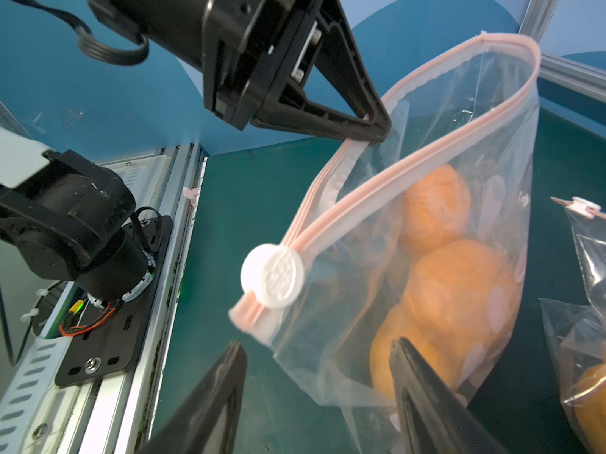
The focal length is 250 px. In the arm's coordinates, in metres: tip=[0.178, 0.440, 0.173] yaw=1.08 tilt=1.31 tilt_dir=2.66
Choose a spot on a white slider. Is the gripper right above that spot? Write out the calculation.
White slider: pixel (272, 275)
Going straight down, the gripper lands at: (323, 448)
Error right in the picture ≈ -0.013 m
Error up in the picture ≈ 0.017 m
Picture right, in the arm's axes = (cos(yaw), sin(yaw)) = (cos(1.08), sin(1.08)) = (0.471, 0.882)
Picture up, in the arm's axes = (-sin(yaw), cos(yaw)) = (-0.882, 0.471)
Move = error right · picture right + error up · picture up = -0.013 · (0.471, 0.882) + 0.017 · (-0.882, 0.471) = (-0.021, -0.003) m
New position = tip + move = (0.178, 0.440) + (-0.021, -0.003) = (0.157, 0.437) m
Distance to move = √((-0.021)² + (-0.003)²) = 0.021 m
Lined up (within 0.02 m)? 0.021 ≥ 0.02, so no
